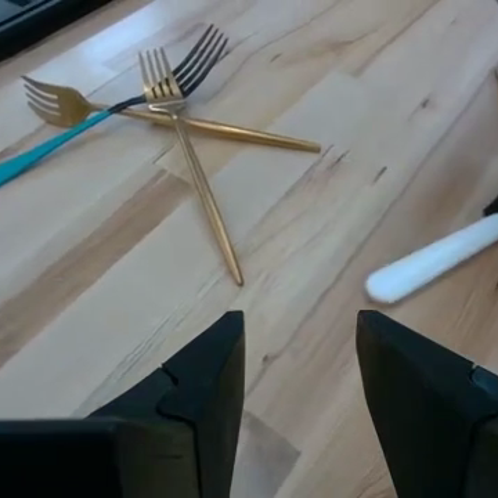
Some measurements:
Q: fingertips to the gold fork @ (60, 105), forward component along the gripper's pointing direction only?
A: 22.2cm along the approach axis.
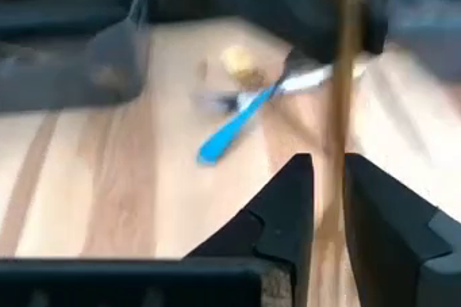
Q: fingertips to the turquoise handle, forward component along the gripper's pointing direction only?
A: 22.6cm along the approach axis.
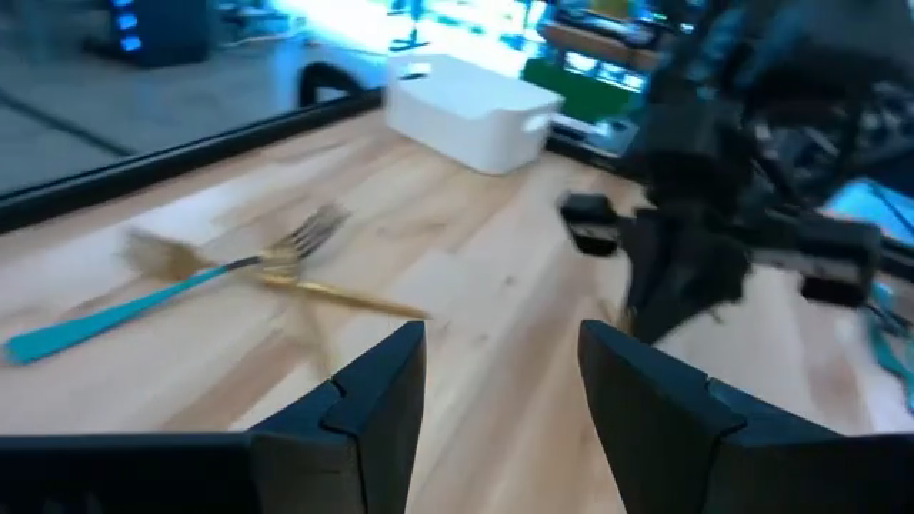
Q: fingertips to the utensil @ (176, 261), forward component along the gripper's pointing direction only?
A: 19.1cm along the approach axis.
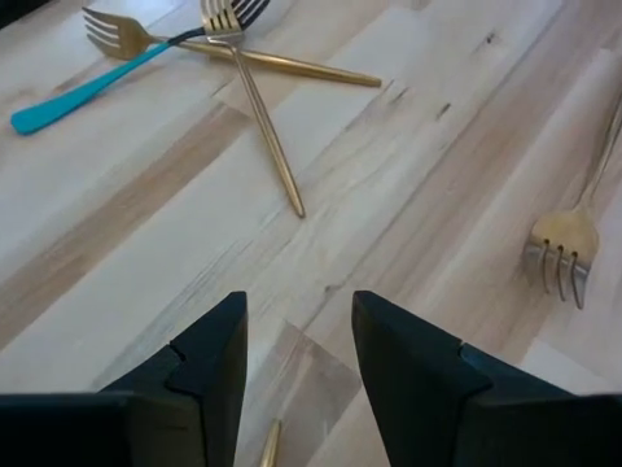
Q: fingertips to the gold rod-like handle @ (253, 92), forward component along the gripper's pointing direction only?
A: 17.6cm along the approach axis.
